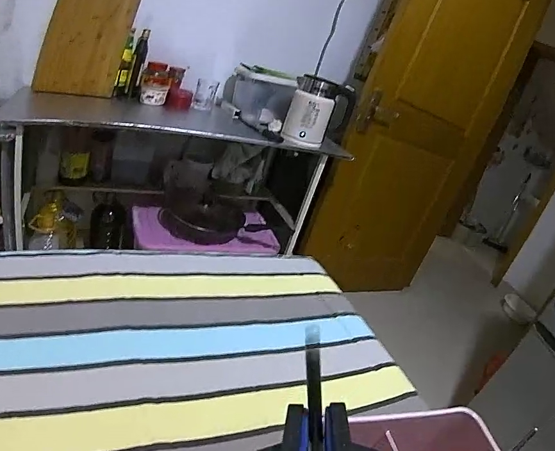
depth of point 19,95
It's about 1.09m away.
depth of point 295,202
It's about 1.56m away.
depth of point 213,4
It's about 1.32m away.
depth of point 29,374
It's about 0.31m away.
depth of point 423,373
It's about 1.53m away.
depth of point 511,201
It's about 3.47m away.
